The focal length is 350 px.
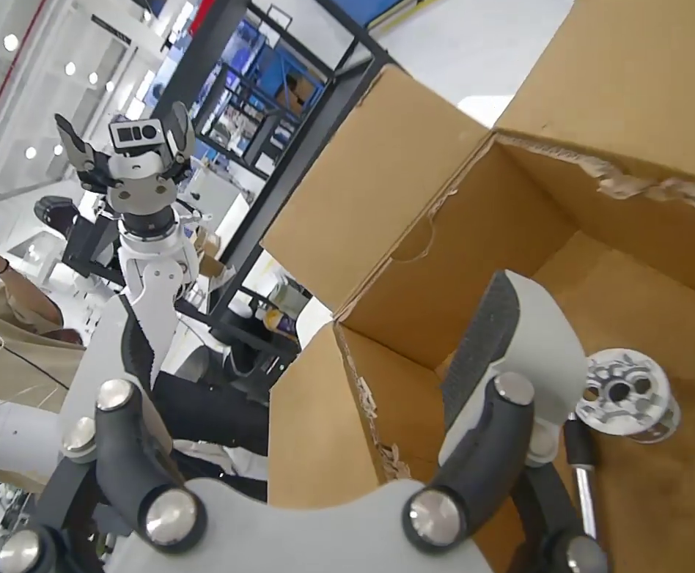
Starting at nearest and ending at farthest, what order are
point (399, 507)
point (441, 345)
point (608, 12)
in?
point (399, 507) → point (608, 12) → point (441, 345)

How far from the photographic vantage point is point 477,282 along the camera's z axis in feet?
1.253

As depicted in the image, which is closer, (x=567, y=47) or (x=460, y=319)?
(x=567, y=47)

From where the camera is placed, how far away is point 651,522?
247 mm

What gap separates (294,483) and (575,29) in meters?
0.424

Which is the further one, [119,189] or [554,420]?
[119,189]

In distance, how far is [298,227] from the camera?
400 millimetres

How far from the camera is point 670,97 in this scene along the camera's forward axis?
7.26 inches

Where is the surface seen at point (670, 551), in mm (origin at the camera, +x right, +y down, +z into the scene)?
(207, 170, 233)

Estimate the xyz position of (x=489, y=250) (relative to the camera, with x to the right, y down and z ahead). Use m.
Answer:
(0.140, -0.033, 0.364)

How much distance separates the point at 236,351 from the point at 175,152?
110.3cm

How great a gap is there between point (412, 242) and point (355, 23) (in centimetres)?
64.6

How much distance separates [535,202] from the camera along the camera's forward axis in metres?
0.345

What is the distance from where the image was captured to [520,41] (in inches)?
63.32

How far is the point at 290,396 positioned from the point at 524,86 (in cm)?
35.5

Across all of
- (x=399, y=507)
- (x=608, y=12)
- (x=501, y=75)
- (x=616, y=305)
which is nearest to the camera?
(x=399, y=507)

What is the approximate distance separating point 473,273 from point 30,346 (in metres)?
1.009

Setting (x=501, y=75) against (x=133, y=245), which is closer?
(x=133, y=245)

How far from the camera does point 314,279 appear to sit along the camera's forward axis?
1.265 feet

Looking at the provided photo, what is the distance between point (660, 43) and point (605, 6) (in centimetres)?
7.1

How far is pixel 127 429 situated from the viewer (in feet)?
0.245

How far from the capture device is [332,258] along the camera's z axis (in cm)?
37.9

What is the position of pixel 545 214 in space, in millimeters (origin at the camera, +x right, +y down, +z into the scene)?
(193, -68, 354)
